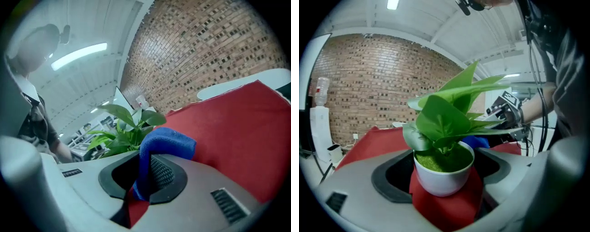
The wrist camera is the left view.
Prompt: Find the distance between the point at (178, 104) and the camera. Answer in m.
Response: 1.58 meters.

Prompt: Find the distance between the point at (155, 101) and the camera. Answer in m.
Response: 2.14 meters.

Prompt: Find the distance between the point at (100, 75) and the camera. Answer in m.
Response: 2.44 meters.

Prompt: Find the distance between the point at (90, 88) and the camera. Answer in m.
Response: 2.67 meters.

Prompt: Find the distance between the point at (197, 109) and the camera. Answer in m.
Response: 0.32 meters.

